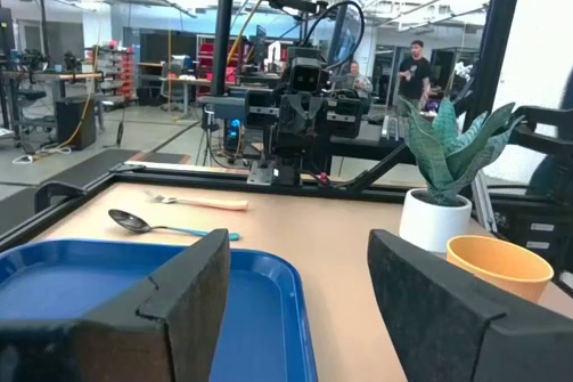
If the robot turned its wrist camera as little as possible so that the tray located at (49,278) just slipped out of view, would it turn left or right?
right
Scanning the camera image from right to left, does the cup located at (499,261) show up earlier than the gripper?
yes
